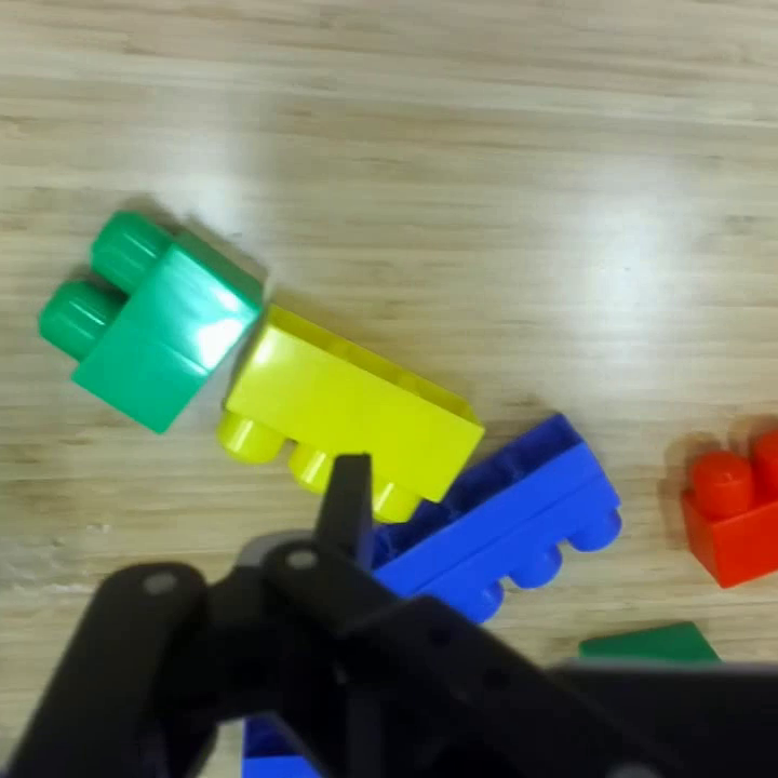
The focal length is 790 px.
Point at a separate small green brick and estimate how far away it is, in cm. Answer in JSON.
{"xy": [668, 644], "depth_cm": 40.4}
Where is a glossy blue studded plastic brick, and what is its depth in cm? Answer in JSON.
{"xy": [542, 466], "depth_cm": 33.4}
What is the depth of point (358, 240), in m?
0.313
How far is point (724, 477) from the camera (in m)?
0.359
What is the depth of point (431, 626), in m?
0.093
